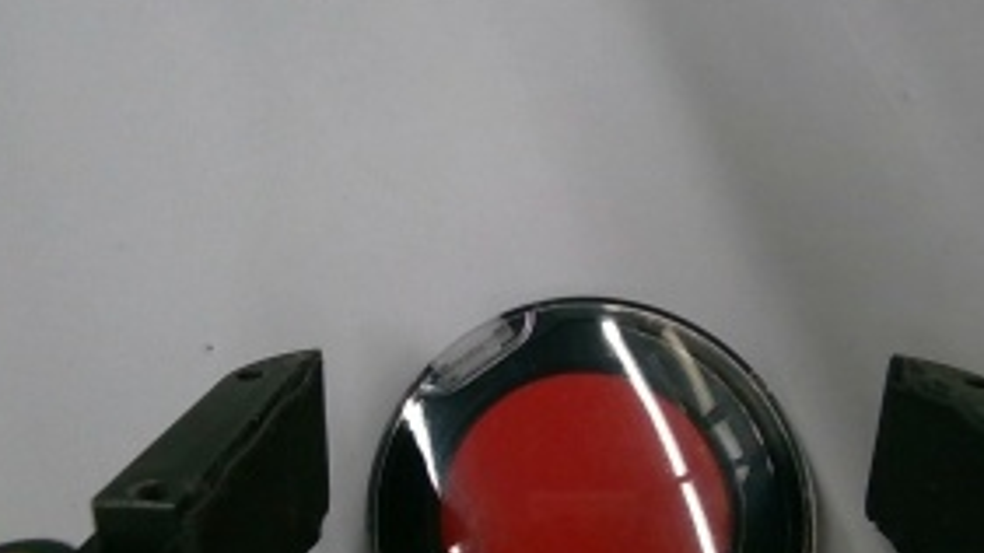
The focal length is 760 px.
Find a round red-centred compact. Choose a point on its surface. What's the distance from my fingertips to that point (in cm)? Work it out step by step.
Where the fingertips would meet: at (584, 383), depth: about 11.2 cm
Round red-centred compact: at (593, 495), depth: about 10.7 cm
Ahead = object depth - fingertip depth = 10.7 - 11.2 = -0.5 cm
Right of the fingertips: about 0.1 cm
Down from the fingertips: about 1.5 cm
Distance = sqrt(ahead^2 + right^2 + down^2) = sqrt((-0.5)^2 + 0.1^2 + 1.5^2) = 1.6 cm
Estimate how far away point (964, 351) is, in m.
0.119
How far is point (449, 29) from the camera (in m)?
0.138
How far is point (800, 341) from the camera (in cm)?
12.0
